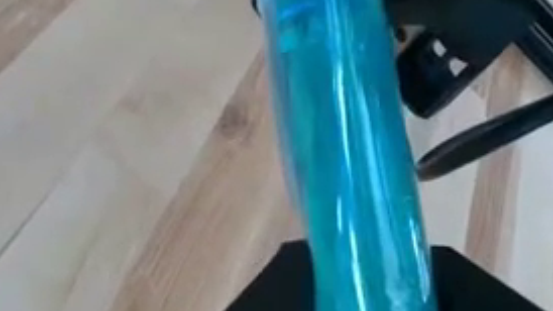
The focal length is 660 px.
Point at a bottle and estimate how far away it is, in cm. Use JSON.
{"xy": [356, 249], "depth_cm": 8.6}
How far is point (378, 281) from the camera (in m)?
0.085
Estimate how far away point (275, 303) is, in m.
0.080
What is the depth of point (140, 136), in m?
0.294
